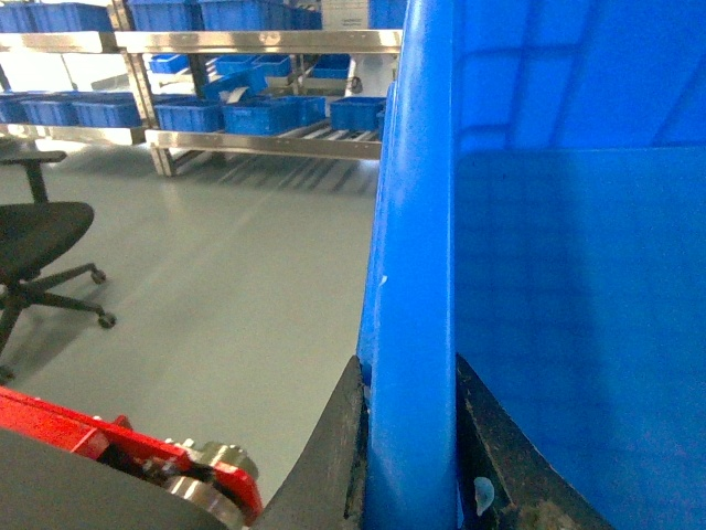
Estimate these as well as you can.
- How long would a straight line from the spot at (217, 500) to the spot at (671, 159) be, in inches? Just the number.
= 17.4
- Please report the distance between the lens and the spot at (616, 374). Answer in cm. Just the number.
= 23.1
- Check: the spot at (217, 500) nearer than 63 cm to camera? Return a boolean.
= True
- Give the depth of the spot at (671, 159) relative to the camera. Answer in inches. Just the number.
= 11.2
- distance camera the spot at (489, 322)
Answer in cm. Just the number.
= 25.2
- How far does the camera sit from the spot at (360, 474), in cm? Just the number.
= 7.5
